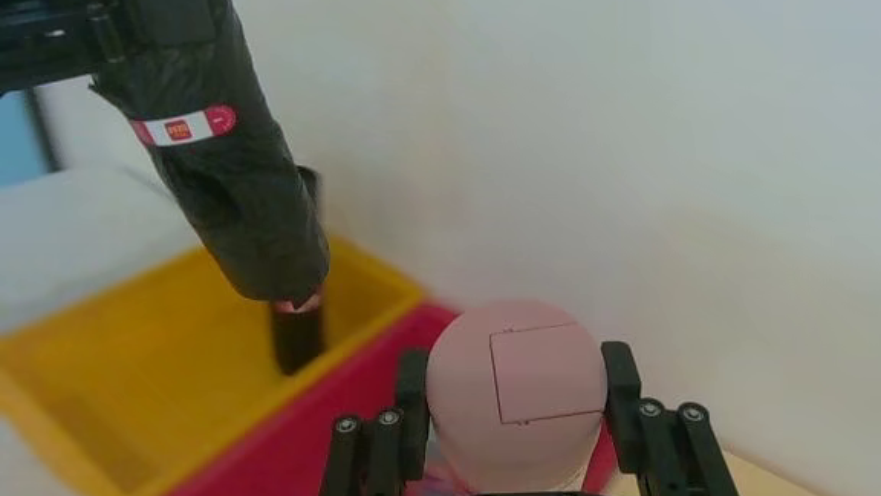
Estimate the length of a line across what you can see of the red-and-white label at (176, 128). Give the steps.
True size ≈ 3.3 cm
Edge pixels: (138, 136), (235, 117)
Apparent size = √((235 - 138)² + (136 - 117)²) = 99 px
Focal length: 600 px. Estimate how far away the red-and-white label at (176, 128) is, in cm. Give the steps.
Distance = focal length × true size / apparent size = 600 × 3.3 / 99 = 20.0 cm
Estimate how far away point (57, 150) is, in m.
0.81
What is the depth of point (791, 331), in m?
0.31
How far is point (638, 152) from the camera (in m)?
0.32
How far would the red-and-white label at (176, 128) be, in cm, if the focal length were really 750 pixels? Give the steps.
Distance = focal length × true size / apparent size = 750 × 3.3 / 99 = 25.0 cm
